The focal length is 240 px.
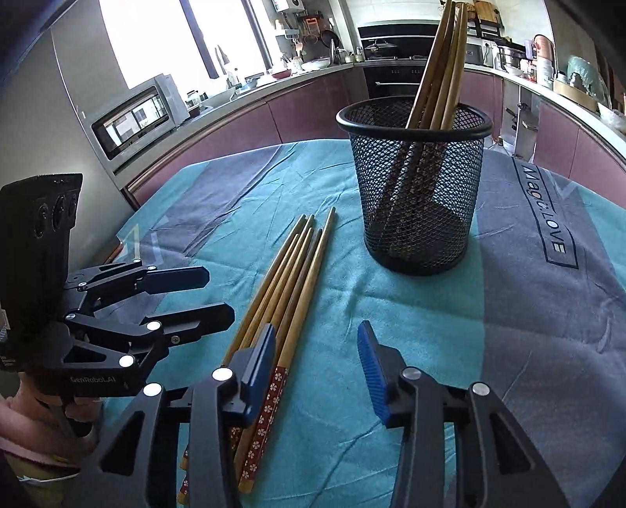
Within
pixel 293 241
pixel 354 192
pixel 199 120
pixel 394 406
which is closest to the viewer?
pixel 394 406

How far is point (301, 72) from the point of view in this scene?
140.7 centimetres

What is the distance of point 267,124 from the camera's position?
0.896 m

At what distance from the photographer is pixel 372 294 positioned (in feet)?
0.472

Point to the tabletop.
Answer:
(430, 332)

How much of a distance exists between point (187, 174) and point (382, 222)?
419mm

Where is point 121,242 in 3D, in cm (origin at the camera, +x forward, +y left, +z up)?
(29.4, 31.1, 4.4)

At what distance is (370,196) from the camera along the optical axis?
0.422 feet

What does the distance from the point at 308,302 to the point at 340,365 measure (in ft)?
0.149

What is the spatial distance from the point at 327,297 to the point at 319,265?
0.027m

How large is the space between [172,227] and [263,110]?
85.6cm

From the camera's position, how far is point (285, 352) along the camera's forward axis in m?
0.127

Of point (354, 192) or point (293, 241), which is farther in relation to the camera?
point (354, 192)

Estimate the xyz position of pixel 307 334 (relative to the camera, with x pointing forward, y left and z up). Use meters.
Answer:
(0.137, 0.004, -0.038)

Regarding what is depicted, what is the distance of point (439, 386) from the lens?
6.6 cm

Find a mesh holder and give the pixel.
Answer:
[415,188]

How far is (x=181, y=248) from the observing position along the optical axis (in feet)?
0.755

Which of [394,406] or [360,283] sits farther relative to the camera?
[360,283]

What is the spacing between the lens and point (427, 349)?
0.113 metres
